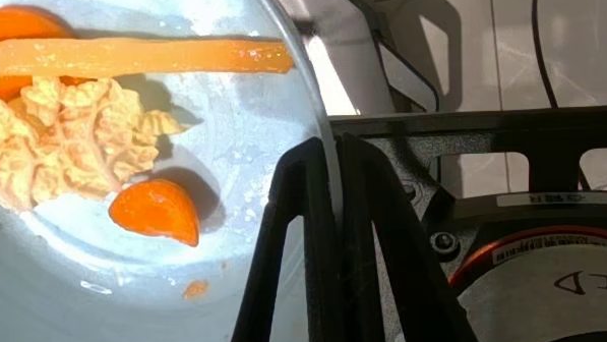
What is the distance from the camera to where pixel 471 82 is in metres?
1.045

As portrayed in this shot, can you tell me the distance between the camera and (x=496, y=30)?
1.003 metres

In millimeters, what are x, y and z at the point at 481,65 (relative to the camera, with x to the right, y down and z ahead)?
(272, -162, 1030)

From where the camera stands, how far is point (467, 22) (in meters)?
1.005

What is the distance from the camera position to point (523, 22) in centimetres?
99.2

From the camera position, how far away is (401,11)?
1013 millimetres

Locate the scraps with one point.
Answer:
(53,120)

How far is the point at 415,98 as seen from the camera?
861 millimetres

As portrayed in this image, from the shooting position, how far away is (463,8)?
99.6 cm

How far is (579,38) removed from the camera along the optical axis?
0.989 meters
